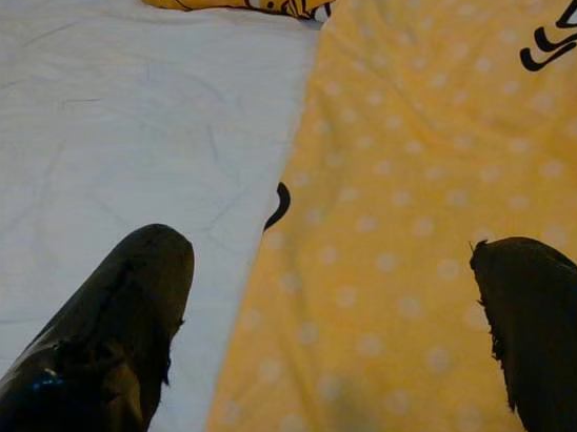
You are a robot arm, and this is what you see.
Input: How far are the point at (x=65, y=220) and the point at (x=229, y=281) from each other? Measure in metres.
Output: 0.152 metres
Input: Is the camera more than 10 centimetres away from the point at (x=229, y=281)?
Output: yes
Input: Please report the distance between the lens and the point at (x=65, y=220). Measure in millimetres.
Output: 329 millimetres
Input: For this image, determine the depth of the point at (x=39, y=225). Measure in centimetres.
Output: 33.2 centimetres
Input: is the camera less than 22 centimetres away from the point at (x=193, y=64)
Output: no
